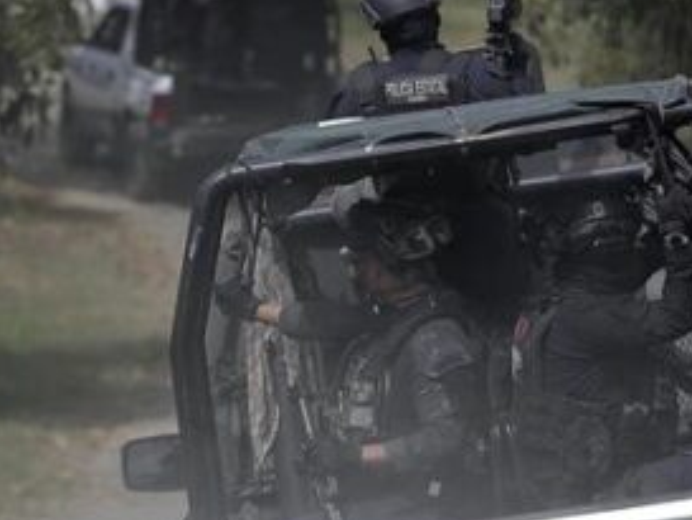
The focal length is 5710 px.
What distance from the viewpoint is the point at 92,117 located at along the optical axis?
59115 millimetres

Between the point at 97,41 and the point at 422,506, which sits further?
the point at 97,41

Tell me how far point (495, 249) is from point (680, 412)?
84cm

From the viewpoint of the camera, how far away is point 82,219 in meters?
54.3

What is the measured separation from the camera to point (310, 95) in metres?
54.1

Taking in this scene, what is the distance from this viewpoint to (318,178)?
1365cm

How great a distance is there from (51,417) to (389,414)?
770 inches

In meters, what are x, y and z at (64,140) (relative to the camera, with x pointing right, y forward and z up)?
(-3.04, 61.61, 1.29)

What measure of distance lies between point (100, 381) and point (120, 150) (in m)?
20.9

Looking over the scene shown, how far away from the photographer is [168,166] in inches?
2129

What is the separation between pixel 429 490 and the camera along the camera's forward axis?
46.9ft

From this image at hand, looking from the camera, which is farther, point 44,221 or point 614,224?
point 44,221

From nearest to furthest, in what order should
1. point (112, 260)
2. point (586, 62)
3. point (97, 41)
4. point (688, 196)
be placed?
point (688, 196) < point (586, 62) < point (112, 260) < point (97, 41)

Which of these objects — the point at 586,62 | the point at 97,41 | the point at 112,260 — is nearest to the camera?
the point at 586,62

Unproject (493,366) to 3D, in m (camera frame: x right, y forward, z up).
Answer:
(0.37, 14.29, -0.27)

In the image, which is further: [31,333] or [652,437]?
[31,333]

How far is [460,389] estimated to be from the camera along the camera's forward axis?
555 inches

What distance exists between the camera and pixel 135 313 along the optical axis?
141 feet

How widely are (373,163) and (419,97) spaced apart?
3.18 meters

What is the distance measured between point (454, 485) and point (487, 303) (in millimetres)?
1157

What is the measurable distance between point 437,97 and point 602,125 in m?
3.35

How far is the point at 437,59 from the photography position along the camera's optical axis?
17051 millimetres

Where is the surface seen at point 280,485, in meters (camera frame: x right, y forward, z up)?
(-0.18, 15.34, -0.61)
